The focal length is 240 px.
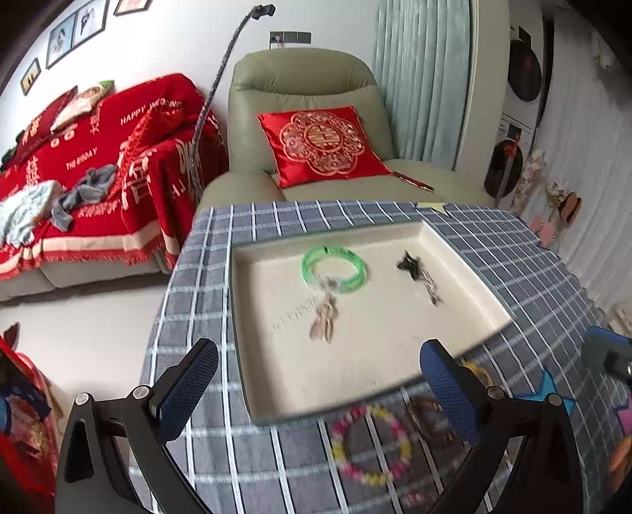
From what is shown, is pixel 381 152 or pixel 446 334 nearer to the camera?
pixel 446 334

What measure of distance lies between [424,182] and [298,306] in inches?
29.44

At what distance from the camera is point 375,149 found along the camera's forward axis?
101.7cm

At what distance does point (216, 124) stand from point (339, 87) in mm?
699

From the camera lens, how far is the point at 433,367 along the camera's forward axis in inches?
3.62

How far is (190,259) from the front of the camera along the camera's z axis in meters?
0.308

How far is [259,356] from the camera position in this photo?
0.213 metres

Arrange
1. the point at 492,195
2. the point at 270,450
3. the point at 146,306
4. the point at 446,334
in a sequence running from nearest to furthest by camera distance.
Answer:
the point at 270,450
the point at 446,334
the point at 146,306
the point at 492,195

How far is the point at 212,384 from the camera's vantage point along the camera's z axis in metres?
0.192

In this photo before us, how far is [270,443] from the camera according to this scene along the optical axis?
0.514ft

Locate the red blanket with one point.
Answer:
(99, 158)

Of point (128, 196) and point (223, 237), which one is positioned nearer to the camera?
point (223, 237)

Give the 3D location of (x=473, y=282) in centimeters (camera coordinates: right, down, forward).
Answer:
(20.3, 1.6, 27.4)

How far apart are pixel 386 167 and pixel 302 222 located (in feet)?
2.043

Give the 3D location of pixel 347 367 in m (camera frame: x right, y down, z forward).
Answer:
(0.026, 0.088, 0.208)

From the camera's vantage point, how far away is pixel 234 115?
2.796 ft

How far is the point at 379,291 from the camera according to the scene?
0.279m

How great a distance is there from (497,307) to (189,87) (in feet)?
5.231
